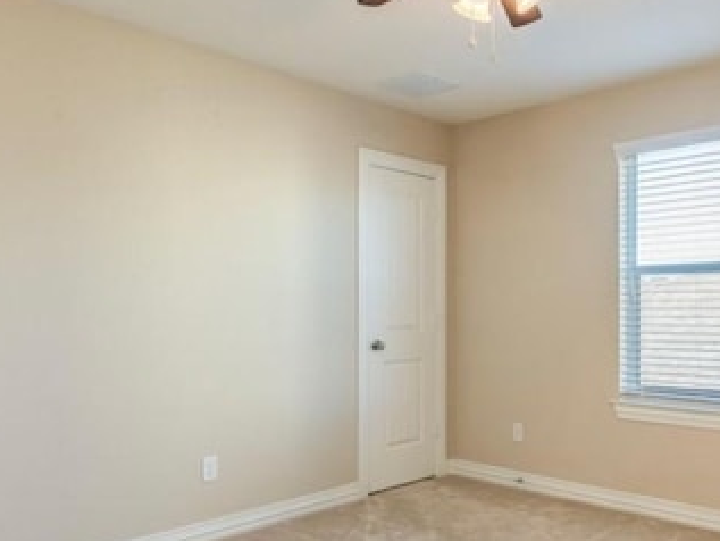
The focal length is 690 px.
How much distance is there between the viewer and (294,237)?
4031mm

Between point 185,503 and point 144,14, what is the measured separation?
2308 millimetres

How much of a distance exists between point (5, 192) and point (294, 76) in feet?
5.46

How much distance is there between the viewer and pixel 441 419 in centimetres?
480

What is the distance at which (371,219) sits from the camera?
4.43 m

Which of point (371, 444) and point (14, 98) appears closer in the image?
point (14, 98)

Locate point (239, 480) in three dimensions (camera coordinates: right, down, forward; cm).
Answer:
(-62, 112, 371)

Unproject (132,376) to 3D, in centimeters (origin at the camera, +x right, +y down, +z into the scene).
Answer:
(-104, 50, 336)

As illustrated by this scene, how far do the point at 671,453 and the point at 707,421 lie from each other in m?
0.28

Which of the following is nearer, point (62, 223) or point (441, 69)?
point (62, 223)

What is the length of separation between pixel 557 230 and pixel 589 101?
796mm

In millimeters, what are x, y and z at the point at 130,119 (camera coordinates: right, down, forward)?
(-1047, -696, 3429)

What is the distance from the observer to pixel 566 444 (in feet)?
13.5

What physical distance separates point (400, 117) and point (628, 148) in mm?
1511

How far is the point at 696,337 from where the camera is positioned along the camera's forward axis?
3540 millimetres

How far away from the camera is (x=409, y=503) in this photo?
162 inches

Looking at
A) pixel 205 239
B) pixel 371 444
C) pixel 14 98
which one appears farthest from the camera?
pixel 371 444

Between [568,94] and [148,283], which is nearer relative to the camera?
[148,283]

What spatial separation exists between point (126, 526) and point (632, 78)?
3.49m

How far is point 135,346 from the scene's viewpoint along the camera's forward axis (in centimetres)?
338

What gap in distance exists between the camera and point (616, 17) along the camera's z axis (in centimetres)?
303

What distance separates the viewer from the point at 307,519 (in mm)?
3842

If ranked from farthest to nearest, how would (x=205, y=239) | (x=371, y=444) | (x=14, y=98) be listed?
(x=371, y=444), (x=205, y=239), (x=14, y=98)
